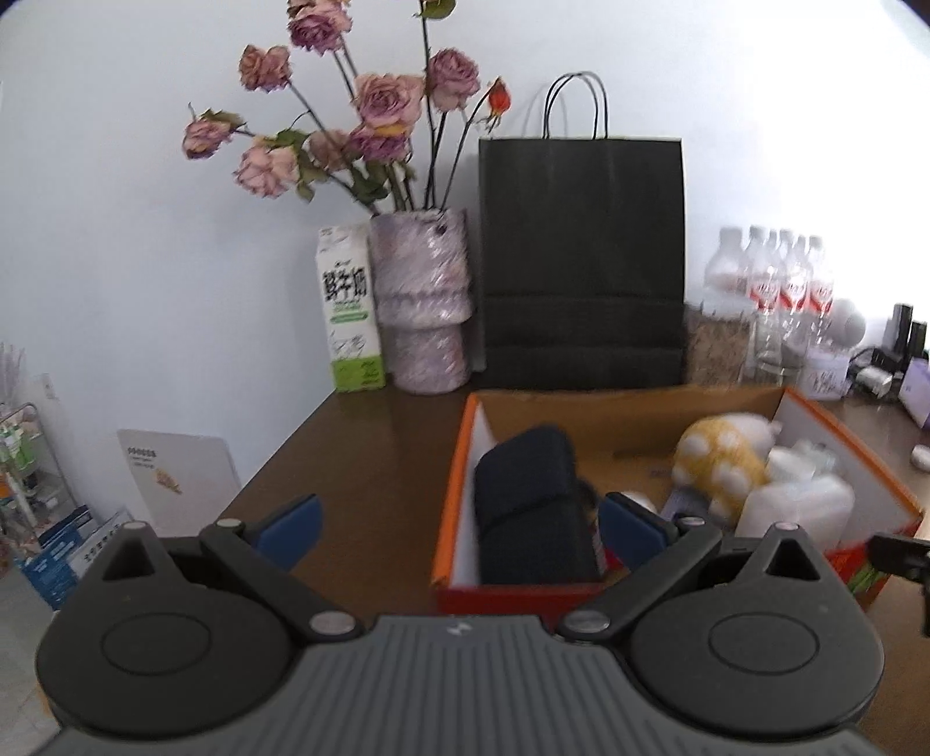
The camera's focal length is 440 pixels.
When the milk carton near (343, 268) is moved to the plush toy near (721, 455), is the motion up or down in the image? down
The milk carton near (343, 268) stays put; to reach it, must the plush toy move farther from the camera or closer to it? farther
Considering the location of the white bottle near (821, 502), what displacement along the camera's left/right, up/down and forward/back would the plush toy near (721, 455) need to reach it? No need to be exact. 3 centimetres to the right / 2 centimetres down / 9 centimetres back
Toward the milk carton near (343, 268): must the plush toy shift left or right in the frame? left
